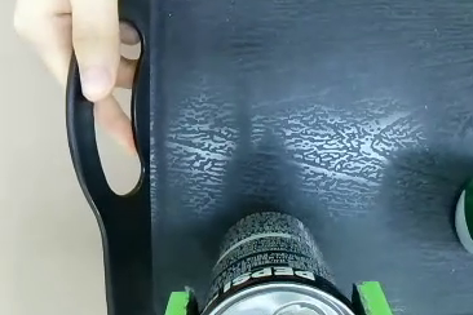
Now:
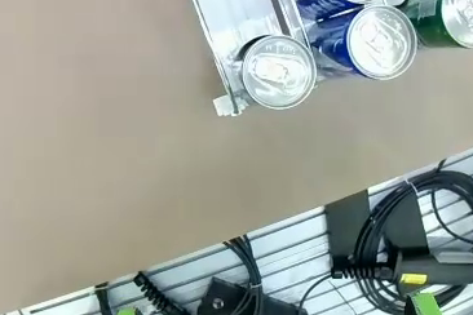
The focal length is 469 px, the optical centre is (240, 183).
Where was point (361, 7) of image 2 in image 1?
out of view
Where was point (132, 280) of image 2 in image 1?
out of view
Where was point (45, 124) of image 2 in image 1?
[79, 299]
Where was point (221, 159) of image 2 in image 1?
out of view
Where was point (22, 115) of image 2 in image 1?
[58, 281]
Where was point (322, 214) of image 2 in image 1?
out of view
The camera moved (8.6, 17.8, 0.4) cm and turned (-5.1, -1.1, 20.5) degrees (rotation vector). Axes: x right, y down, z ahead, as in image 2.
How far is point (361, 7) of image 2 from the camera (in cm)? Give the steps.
Same point in image 1: out of view, so can't triangulate
Depth by eye ≈ 30.2 cm
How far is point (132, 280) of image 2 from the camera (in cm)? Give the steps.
Same point in image 1: out of view, so can't triangulate
Depth by eye ≈ 62.8 cm
